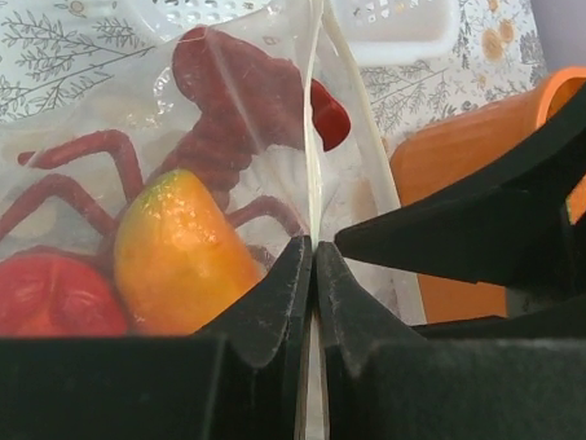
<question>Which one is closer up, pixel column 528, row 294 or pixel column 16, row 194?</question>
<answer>Pixel column 528, row 294</answer>
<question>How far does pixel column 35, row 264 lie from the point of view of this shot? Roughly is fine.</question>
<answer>206 mm</answer>
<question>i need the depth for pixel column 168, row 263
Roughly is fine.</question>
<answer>194 mm</answer>
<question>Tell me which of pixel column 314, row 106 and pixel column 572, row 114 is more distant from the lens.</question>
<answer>Pixel column 314, row 106</answer>
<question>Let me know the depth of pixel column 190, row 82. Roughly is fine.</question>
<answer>201 mm</answer>
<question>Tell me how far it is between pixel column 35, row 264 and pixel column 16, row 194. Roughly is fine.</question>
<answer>101 mm</answer>
